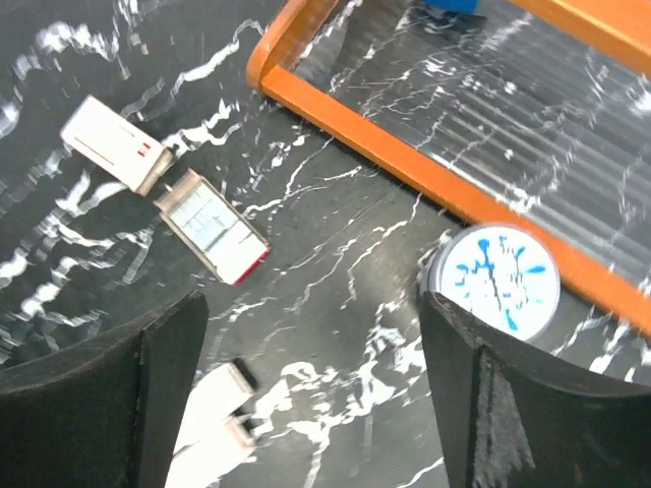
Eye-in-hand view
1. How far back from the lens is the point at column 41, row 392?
0.066 m
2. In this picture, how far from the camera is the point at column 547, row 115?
0.303 m
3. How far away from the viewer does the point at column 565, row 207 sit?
0.294 m
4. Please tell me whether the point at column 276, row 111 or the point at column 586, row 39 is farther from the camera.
The point at column 276, row 111
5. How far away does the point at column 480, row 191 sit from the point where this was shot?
0.277 m
